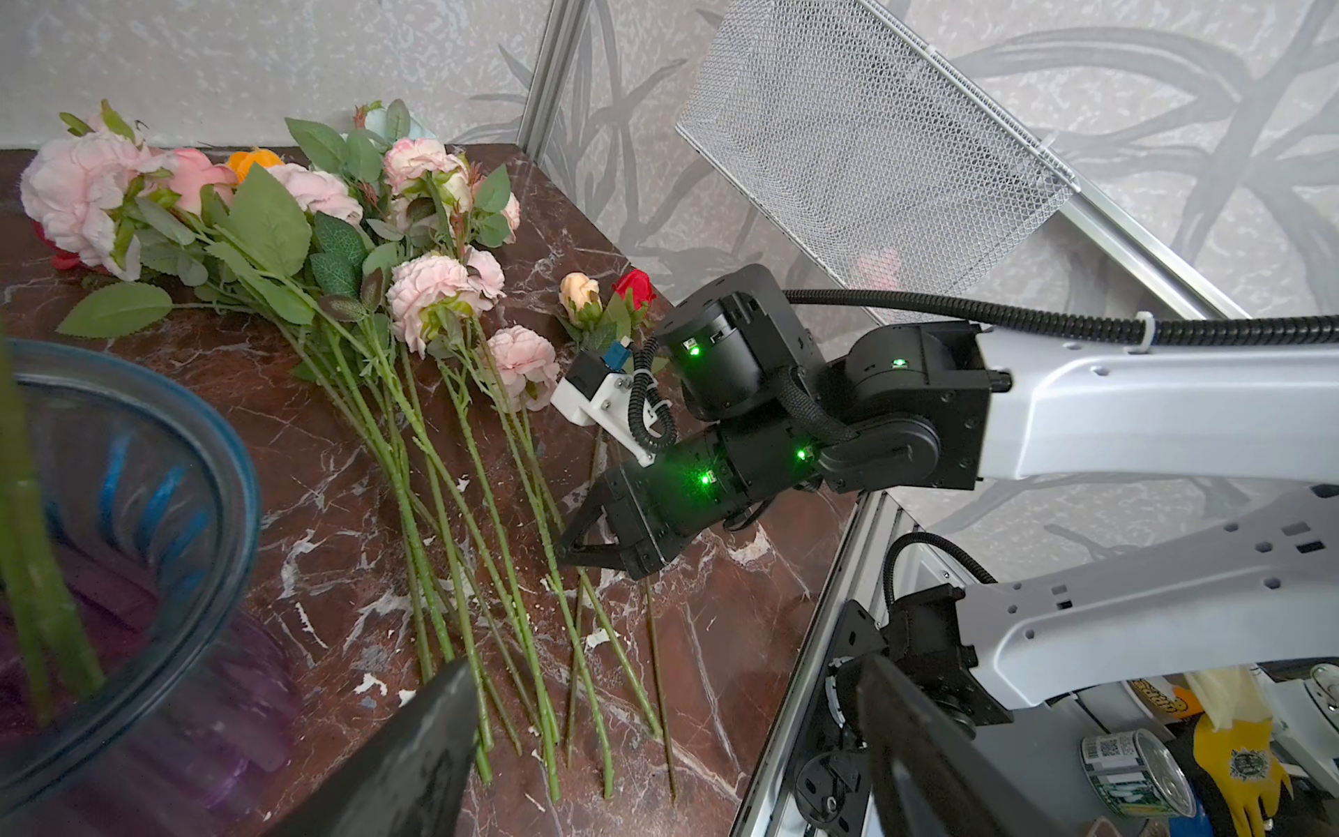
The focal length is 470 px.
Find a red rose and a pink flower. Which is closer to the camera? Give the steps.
Red rose: at (634, 280), depth ≈ 58.4 cm
Pink flower: at (523, 353), depth ≈ 41.8 cm
Comparison: 41.8 < 58.4
Closer to the camera: pink flower
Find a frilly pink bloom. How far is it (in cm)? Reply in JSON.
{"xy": [197, 172], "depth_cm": 33.8}
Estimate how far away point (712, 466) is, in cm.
28.9
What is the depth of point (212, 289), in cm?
33.7
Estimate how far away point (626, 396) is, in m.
0.33
